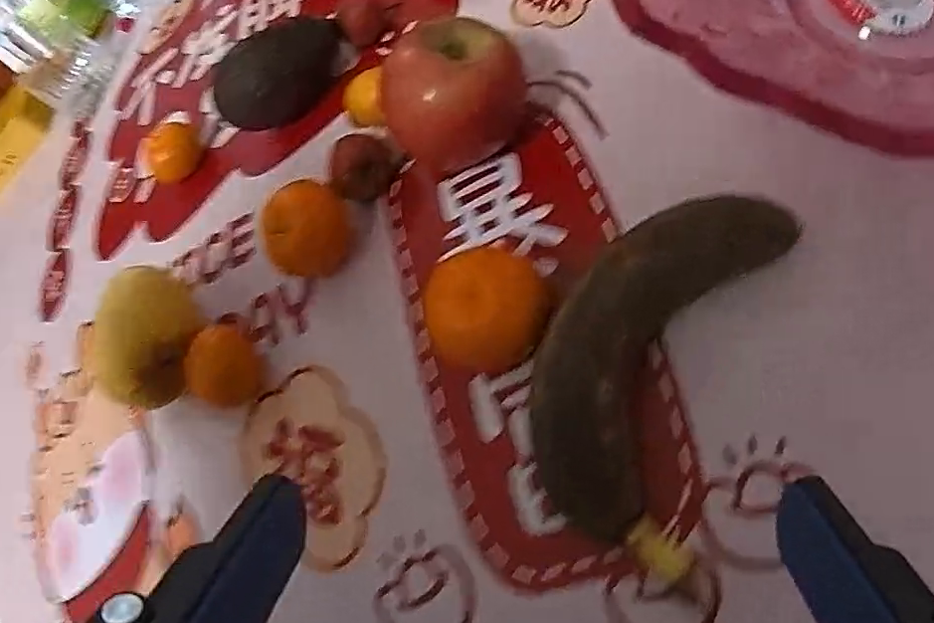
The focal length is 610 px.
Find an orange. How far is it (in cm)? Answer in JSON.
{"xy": [486, 300], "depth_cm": 21.0}
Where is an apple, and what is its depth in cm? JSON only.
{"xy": [453, 93], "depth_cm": 22.5}
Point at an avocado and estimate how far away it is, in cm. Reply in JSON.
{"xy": [277, 71], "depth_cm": 28.8}
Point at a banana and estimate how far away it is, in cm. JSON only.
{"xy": [696, 246], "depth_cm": 20.1}
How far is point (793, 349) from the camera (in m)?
0.20
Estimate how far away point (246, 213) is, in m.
0.31
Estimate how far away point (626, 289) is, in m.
0.20
